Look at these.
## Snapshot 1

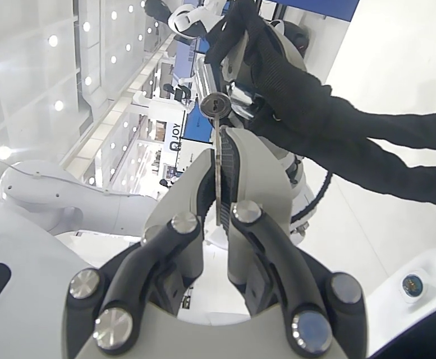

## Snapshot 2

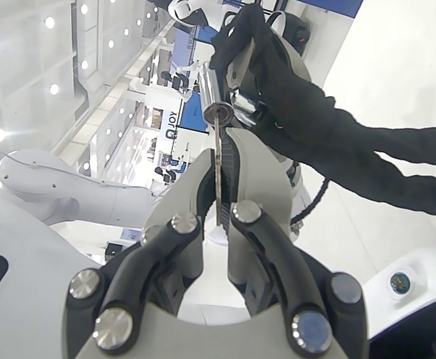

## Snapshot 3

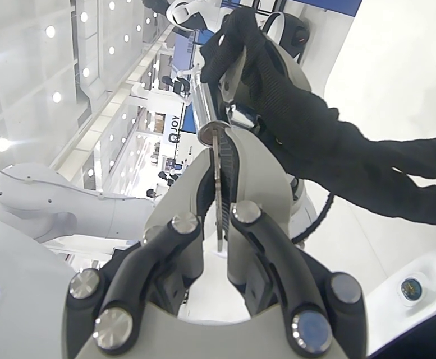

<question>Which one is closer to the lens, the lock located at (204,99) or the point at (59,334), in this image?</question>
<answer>the lock located at (204,99)</answer>
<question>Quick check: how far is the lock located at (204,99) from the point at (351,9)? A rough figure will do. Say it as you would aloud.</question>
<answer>forty-seven inches</answer>
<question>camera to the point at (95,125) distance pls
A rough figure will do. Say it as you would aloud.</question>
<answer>two hundred nine inches</answer>
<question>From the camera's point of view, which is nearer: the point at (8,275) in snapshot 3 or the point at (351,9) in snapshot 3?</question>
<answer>the point at (8,275) in snapshot 3</answer>
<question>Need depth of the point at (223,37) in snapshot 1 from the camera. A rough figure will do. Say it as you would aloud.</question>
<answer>six inches</answer>
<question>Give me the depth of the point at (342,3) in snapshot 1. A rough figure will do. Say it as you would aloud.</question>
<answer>forty inches</answer>
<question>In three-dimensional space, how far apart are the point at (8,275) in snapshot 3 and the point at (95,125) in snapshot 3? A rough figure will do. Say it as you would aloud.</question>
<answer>two hundred twenty-one inches</answer>
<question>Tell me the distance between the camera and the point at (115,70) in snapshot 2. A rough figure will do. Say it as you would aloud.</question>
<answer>two hundred twenty-four inches</answer>
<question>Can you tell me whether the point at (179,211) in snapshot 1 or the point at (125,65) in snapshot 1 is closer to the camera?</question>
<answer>the point at (179,211) in snapshot 1</answer>
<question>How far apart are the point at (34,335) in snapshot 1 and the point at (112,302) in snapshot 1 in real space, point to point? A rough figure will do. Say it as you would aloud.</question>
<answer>eleven inches</answer>
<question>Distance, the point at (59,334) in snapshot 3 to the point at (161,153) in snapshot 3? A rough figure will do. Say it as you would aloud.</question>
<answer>two hundred nine inches</answer>
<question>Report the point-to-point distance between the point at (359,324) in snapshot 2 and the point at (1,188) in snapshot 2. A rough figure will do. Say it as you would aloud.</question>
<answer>twenty-two inches</answer>
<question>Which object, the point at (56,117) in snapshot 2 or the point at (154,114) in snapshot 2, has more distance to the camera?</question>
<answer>the point at (154,114) in snapshot 2</answer>
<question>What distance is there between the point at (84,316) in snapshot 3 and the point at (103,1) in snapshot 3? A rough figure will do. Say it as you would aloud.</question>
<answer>two hundred forty-six inches</answer>
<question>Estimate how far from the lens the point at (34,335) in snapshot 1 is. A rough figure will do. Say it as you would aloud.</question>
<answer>eleven inches</answer>
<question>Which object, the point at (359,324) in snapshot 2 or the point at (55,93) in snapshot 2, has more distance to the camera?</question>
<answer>the point at (55,93) in snapshot 2</answer>
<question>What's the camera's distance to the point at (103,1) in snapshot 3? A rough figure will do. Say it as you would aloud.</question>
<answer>one hundred eighty-eight inches</answer>
